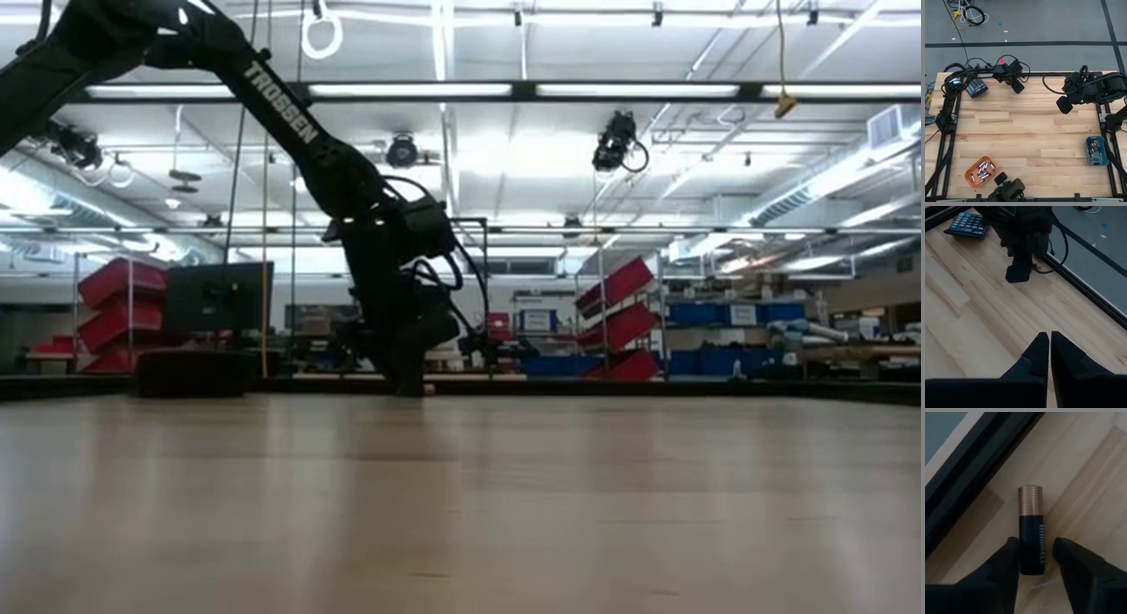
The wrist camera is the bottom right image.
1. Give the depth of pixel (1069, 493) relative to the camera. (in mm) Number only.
101
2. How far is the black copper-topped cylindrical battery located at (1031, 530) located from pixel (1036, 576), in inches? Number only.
1.1
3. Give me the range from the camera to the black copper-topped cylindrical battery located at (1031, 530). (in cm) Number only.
9.3
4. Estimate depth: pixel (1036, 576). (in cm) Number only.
10.1
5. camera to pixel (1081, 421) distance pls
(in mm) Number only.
103
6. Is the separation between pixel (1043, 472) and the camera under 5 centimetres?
no
